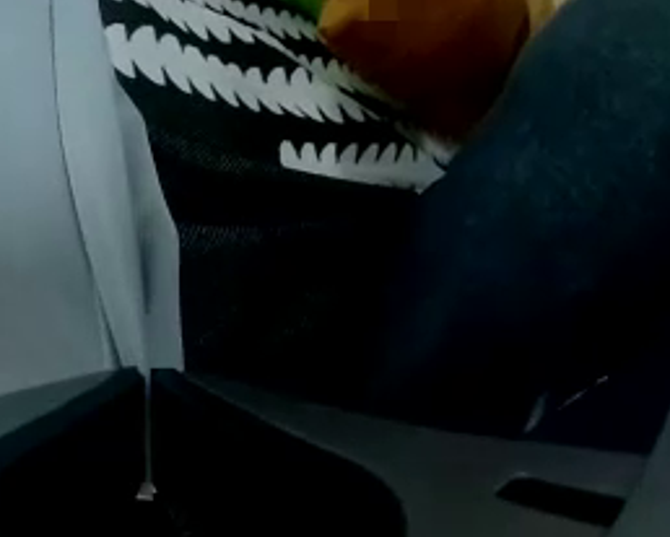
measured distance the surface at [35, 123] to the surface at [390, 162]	24.4 cm.
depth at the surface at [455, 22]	23.8 cm.
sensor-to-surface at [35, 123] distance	11.0 cm.
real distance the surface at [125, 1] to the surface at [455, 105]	25.8 cm.
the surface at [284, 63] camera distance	27.0 cm.
